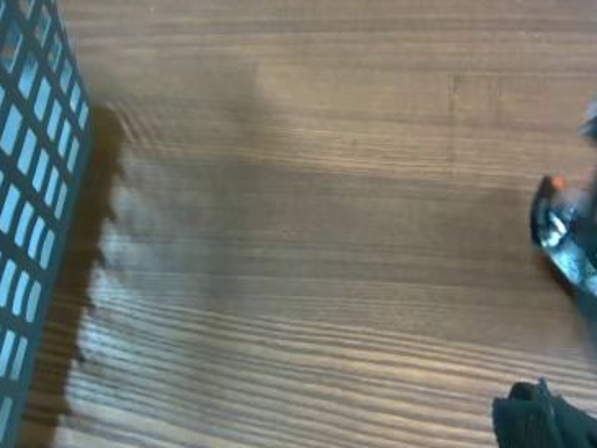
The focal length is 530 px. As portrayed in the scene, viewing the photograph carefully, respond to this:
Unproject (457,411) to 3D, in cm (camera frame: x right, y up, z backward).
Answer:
(10.2, -12.2, -35.6)

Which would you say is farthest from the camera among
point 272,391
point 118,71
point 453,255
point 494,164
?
point 118,71

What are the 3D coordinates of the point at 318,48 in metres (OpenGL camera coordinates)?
(0.016, 0.153, -0.468)

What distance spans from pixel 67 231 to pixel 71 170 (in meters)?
0.058

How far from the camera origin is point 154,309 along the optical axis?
1.240 ft

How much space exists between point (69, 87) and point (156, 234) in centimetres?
12.4

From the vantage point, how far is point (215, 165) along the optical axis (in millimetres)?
423

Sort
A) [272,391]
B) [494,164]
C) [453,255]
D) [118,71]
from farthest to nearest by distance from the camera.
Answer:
[118,71] > [494,164] > [453,255] > [272,391]

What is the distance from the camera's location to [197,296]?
382mm

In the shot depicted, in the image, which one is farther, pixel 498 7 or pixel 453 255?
pixel 498 7

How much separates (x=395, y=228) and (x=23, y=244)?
257 mm

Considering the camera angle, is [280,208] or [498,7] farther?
[498,7]

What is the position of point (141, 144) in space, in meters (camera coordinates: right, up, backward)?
(-0.131, 0.066, -0.430)

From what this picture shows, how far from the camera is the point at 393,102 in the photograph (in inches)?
17.61

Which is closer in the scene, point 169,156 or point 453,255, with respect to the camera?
point 453,255

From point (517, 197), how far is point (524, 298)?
7.8cm

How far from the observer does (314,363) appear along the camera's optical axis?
366 millimetres

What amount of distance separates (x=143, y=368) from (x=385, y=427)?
168mm

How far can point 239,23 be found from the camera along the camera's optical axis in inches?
18.86

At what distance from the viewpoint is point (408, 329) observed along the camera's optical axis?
37.6 centimetres

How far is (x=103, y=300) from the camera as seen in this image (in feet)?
1.246

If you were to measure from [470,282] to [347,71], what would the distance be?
0.659 feet

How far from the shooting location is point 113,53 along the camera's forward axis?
46.7 centimetres
